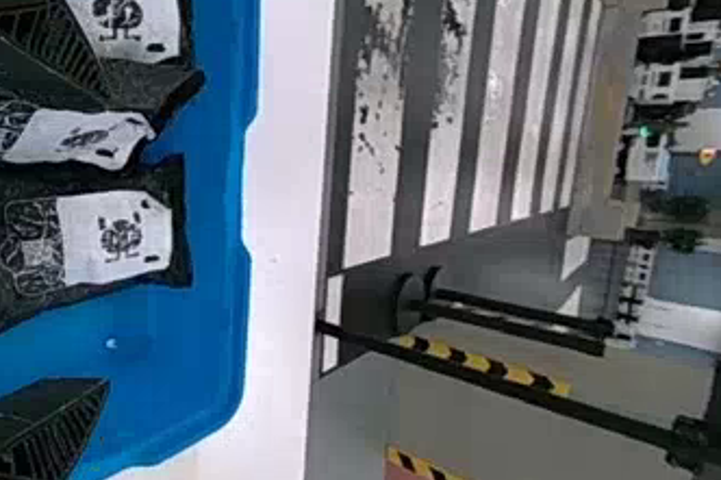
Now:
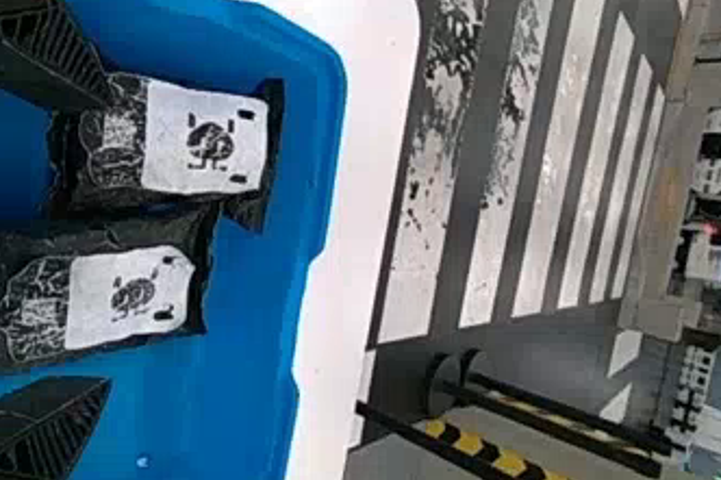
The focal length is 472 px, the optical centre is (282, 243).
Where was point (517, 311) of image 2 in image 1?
[474, 226]
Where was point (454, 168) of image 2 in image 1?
[402, 88]
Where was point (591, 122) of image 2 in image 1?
[532, 33]
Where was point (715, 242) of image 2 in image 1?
[651, 144]
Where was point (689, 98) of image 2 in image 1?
[624, 2]
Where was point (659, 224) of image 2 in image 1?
[601, 130]
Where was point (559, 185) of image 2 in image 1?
[505, 100]
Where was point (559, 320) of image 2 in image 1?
[513, 231]
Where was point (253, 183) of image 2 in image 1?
[172, 50]
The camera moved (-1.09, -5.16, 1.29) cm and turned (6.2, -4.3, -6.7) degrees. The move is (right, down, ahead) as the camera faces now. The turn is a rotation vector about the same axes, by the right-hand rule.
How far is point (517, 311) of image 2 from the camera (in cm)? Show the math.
Match in image 1: (474, 226)
Lens distortion: small
With the camera's turn undone = (474, 226) rotated by (-6.2, 4.3, 6.7) degrees = (515, 303)
Shift in y = 303 − 311 = -8 px, too small to triangulate
Depth by eye ≈ 298.8 cm
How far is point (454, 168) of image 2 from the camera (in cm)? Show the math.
Match in image 1: (402, 88)
Lens distortion: small
With the camera's turn undone = (402, 88) rotated by (-6.2, 4.3, 6.7) degrees = (451, 157)
Shift in y = 157 − 168 = -11 px
Pixels from centre = 157 − 243 = -86 px
Depth = (focal length × move down − pixels from centre × move ahead) ÷ shift = (472 × (-5.16) − (-86) × 1.29) ÷ (-11) = (-2435.52 − (-110.94)) ÷ (-11) = -2324.58 ÷ (-11) = 211.3 cm
